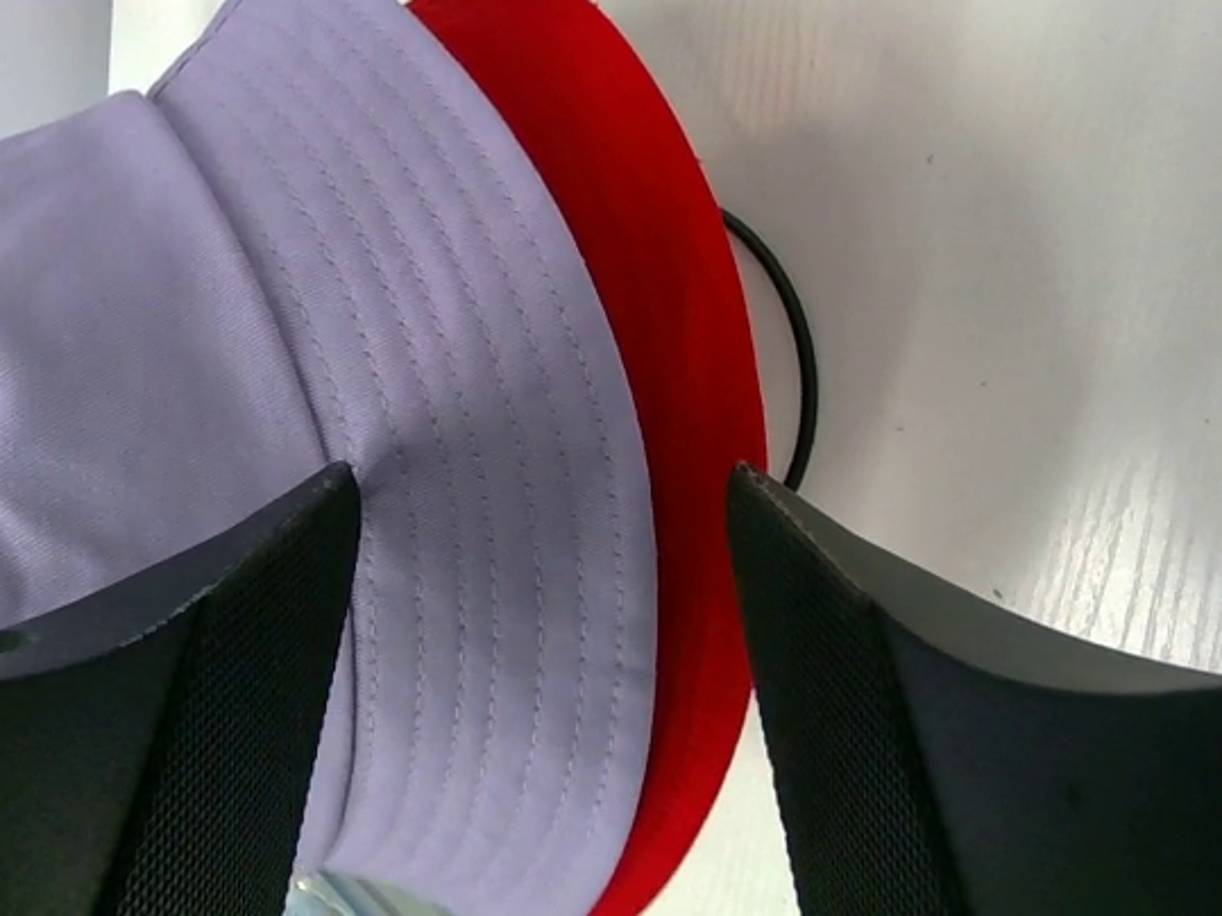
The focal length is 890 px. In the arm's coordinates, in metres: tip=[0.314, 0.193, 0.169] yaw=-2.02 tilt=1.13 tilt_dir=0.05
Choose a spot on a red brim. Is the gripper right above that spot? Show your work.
Red brim: at (549, 60)
Going straight down, the gripper lands at: (585, 474)
Gap right in the picture ≈ -0.017 m
Gap up in the picture ≈ 0.082 m
Picture right, in the arm's axes = (cos(yaw), sin(yaw)) = (cos(-2.02), sin(-2.02)) = (-0.434, -0.901)
Picture up, in the arm's axes = (-sin(yaw), cos(yaw)) = (0.901, -0.434)
Move = gap right · picture right + gap up · picture up = -0.017 · (-0.434, -0.901) + 0.082 · (0.901, -0.434) = (0.081, -0.020) m
Goal = tip + move = (0.314, 0.193) + (0.081, -0.020) = (0.395, 0.173) m
Length of the move = √(0.081² + (-0.020)²) = 0.083 m
Lined up (within 0.02 m)? 0.083 ≥ 0.02, so no
